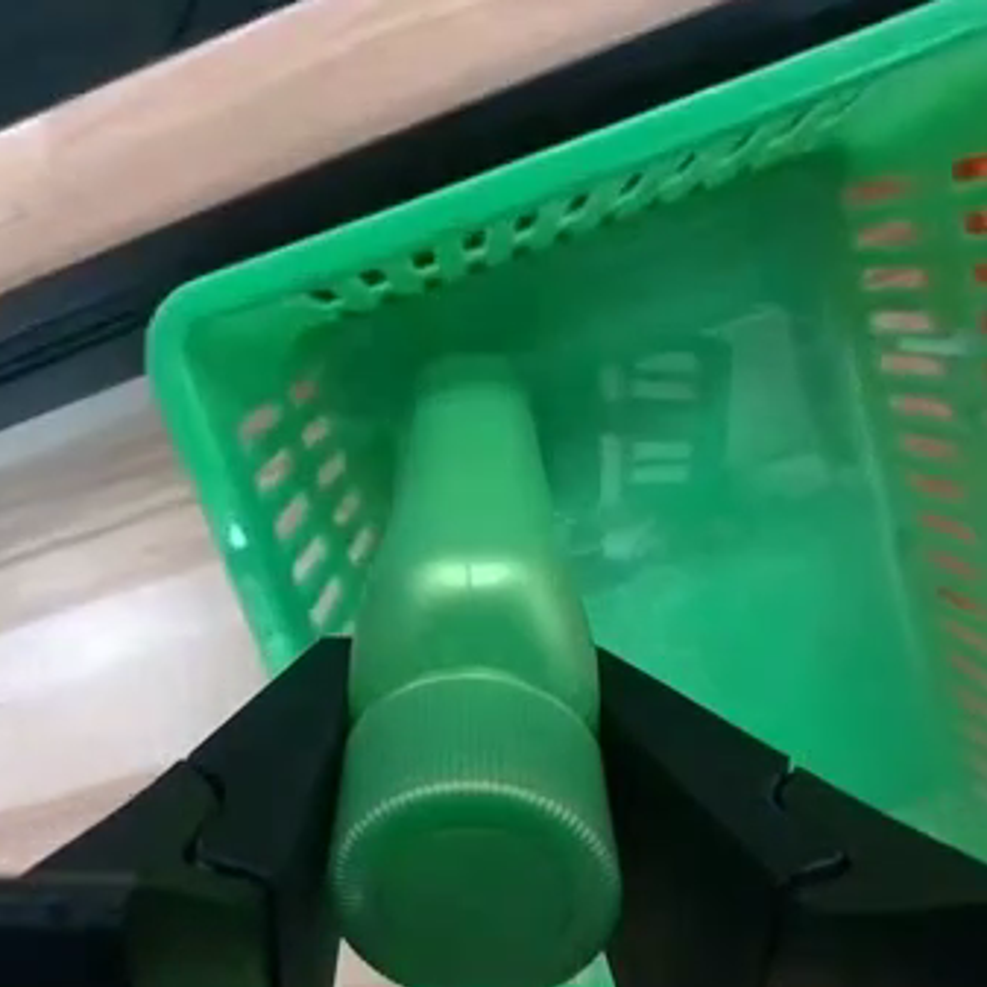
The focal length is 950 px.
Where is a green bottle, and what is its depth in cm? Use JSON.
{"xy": [461, 634], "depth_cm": 8.5}
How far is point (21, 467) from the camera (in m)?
0.176
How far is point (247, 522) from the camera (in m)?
0.114
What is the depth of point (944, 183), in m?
0.128
